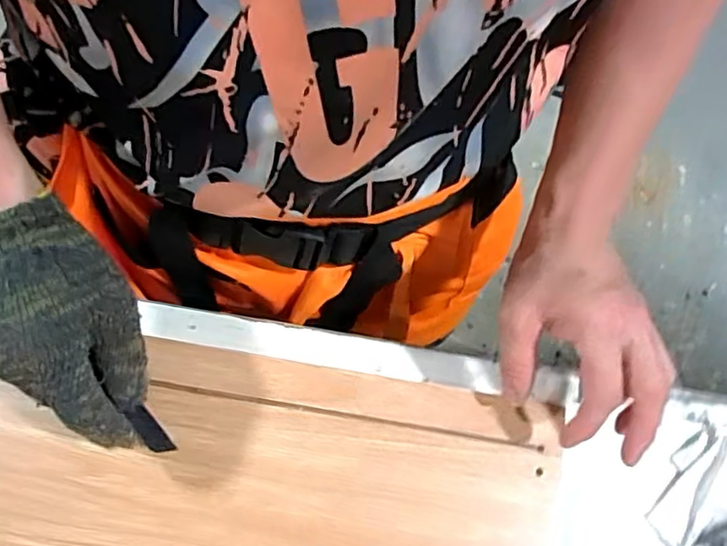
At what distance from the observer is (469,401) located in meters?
0.419

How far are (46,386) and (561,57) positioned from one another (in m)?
0.319

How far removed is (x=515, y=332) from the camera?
1.242 feet

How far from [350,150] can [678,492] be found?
1.103 feet

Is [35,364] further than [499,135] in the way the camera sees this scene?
No

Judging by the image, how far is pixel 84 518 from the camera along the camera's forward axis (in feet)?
1.185

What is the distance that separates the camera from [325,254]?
0.414 m

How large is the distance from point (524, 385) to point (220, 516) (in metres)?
0.209

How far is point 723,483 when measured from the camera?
44.0 cm

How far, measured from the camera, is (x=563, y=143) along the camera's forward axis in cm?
38.8

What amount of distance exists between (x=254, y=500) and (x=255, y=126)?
0.746 ft

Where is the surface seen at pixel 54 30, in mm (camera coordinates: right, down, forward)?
(-138, -106, 281)

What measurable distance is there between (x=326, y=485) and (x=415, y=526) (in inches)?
2.47

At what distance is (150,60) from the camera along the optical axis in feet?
0.881

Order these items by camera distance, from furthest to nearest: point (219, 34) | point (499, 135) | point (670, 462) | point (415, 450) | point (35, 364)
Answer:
point (670, 462) → point (415, 450) → point (499, 135) → point (35, 364) → point (219, 34)

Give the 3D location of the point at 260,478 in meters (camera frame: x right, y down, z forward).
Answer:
(-0.067, 0.134, 0.385)

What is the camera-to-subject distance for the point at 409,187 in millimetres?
346

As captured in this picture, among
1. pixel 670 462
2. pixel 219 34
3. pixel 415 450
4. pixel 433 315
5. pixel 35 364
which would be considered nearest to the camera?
pixel 219 34

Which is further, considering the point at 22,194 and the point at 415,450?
the point at 415,450

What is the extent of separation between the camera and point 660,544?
1.397 feet

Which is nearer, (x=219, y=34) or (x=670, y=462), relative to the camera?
(x=219, y=34)

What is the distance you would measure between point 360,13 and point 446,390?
246mm

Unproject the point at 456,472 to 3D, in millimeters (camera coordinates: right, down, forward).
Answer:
(60, 132, 402)
